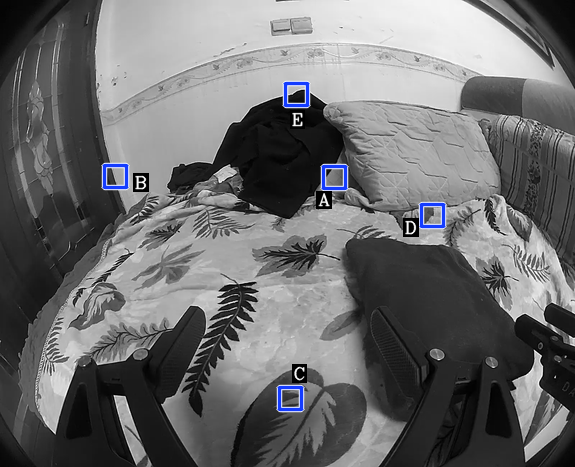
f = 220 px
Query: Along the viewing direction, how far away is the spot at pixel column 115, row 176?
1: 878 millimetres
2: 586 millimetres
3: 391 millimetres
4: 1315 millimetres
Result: 1
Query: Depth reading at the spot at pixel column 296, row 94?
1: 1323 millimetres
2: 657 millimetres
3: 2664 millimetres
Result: 2
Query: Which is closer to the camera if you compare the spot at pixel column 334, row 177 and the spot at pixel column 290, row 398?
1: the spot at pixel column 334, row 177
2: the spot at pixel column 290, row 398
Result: 2
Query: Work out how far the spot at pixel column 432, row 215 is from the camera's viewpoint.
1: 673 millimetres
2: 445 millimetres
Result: 2
